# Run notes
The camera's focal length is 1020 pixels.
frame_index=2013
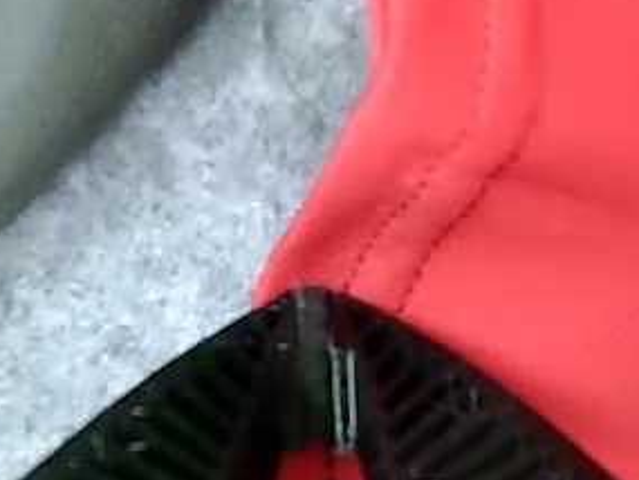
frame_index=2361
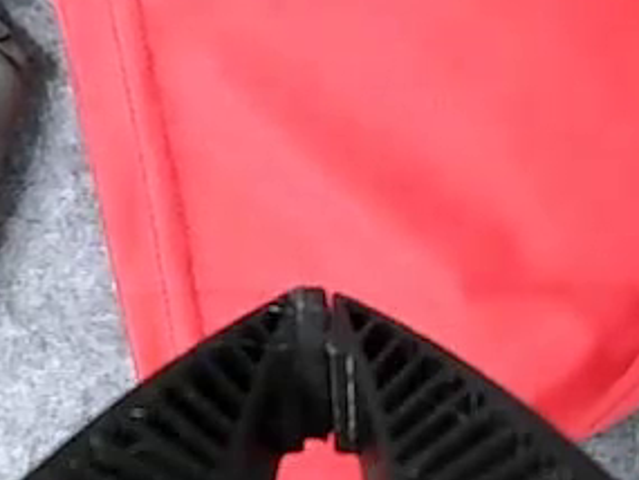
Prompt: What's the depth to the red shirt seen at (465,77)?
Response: About 10.1 inches.

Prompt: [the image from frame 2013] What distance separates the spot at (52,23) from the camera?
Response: The spot at (52,23) sits about 5.3 inches away.

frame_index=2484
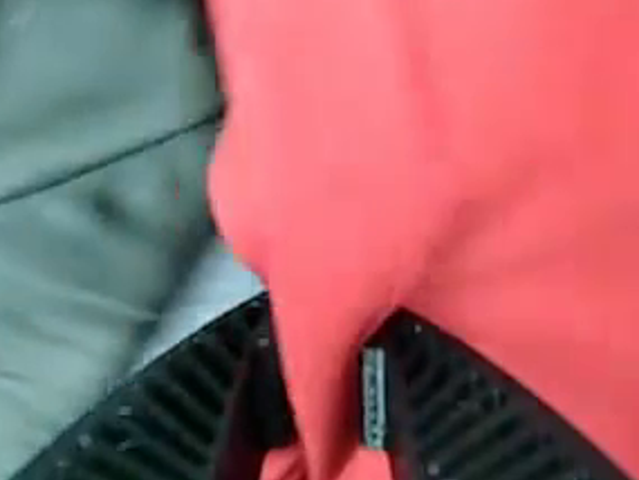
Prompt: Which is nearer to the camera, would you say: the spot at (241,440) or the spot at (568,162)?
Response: The spot at (241,440), by the look of it.

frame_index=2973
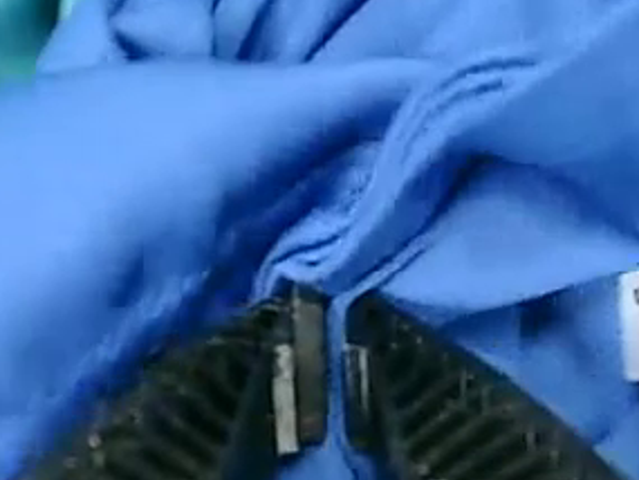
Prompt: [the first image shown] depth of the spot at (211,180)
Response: 5.3 inches or so.

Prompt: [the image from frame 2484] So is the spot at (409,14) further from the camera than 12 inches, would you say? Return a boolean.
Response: False

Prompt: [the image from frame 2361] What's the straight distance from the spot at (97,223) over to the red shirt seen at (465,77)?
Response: roughly 4.1 inches

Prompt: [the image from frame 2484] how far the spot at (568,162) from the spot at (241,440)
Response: Best guess: 2.5 inches.

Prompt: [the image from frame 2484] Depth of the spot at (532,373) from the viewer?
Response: 5.8 inches from the camera.

